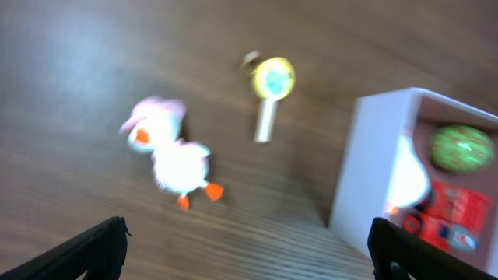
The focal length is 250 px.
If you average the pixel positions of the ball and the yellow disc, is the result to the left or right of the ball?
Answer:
left
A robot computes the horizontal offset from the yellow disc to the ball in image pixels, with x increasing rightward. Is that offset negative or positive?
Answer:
positive
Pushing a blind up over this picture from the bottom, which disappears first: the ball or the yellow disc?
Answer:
the ball
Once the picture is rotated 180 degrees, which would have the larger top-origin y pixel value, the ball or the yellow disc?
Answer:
the yellow disc
